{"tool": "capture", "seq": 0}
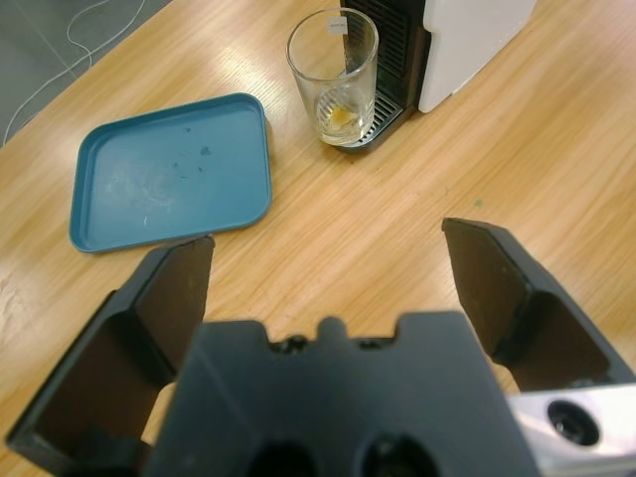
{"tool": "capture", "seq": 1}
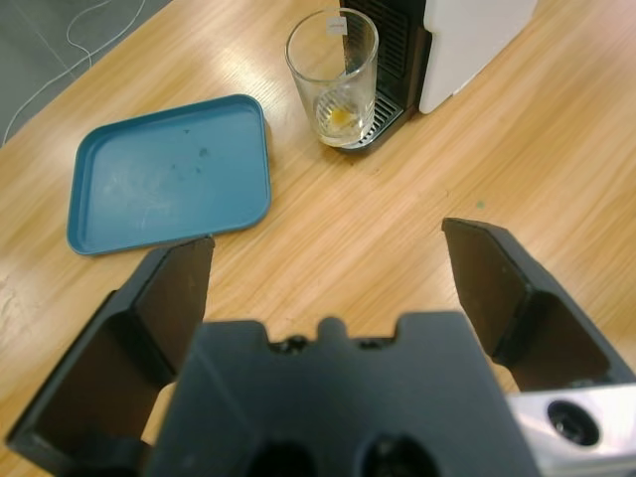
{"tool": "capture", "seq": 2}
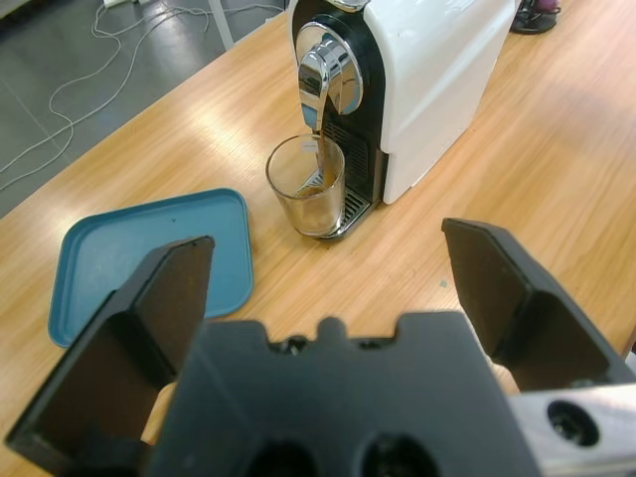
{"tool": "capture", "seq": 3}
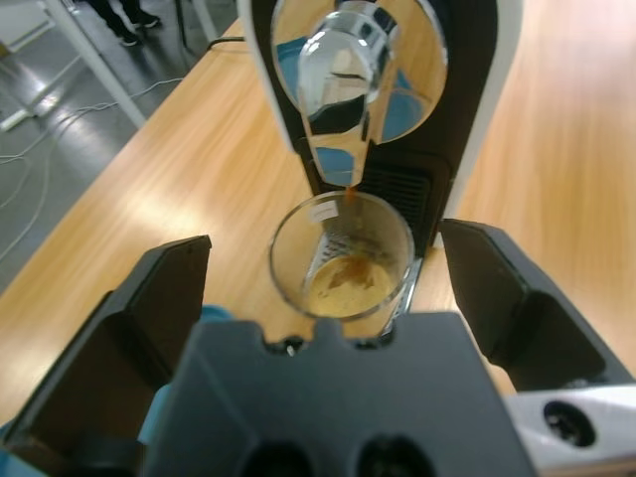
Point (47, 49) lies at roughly 235.4 centimeters from the camera.
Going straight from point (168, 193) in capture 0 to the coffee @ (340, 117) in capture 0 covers 21.6 centimeters.
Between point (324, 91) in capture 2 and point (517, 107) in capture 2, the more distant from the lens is point (517, 107) in capture 2.
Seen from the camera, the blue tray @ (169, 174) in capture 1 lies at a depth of 34.5 centimeters.
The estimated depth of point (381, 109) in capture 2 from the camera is 22.5 centimeters.
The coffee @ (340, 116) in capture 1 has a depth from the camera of 25.5 centimeters.
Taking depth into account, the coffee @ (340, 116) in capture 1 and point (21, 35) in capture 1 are 270.4 centimeters apart.
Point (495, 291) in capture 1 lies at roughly 8.4 centimeters from the camera.
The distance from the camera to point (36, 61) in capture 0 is 159.7 centimeters.
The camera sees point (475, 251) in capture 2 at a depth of 9.5 centimeters.
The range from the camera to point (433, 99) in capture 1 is 29.6 centimeters.
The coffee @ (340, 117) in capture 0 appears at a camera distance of 26.0 centimeters.
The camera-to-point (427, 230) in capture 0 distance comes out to 29.0 centimeters.
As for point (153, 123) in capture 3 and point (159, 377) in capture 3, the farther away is point (153, 123) in capture 3.
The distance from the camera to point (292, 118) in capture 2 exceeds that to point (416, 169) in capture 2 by 9.5 centimeters.
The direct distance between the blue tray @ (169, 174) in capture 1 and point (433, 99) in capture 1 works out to 30.2 centimeters.
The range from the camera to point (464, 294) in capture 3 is 10.0 centimeters.
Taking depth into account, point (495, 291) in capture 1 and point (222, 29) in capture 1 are 48.3 centimeters apart.
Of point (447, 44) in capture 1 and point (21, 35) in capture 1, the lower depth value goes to point (447, 44) in capture 1.
